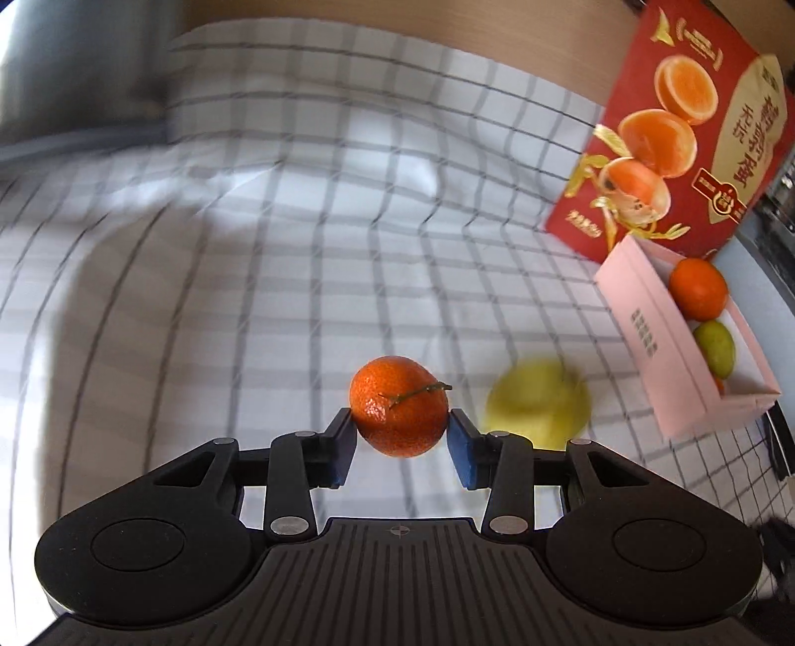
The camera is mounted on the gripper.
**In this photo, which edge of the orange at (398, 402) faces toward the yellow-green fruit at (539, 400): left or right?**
Right.

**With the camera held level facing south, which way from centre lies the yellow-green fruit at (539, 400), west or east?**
West.

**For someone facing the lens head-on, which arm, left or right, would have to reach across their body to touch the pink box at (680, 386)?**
Right.

